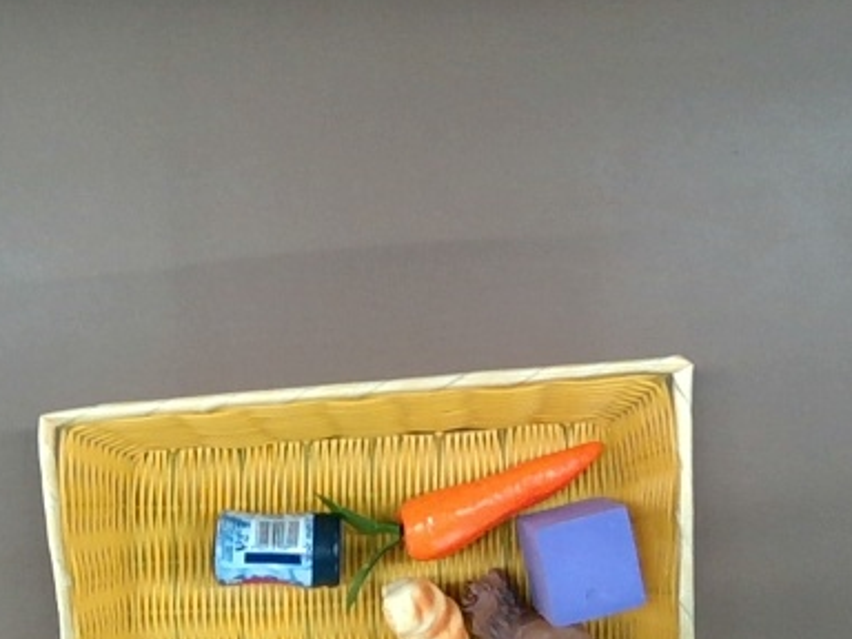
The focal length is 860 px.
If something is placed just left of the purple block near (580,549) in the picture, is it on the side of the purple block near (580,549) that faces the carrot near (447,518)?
yes
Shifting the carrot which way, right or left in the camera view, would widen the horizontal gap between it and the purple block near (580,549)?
left
